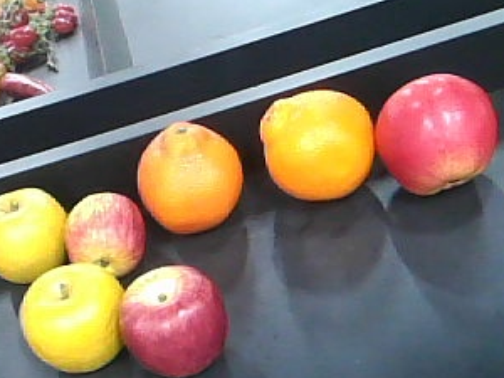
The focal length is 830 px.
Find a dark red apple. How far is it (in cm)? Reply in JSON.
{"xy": [175, 323], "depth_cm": 57.0}
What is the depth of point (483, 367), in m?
0.557
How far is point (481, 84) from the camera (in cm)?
77.3
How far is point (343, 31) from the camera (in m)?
0.826
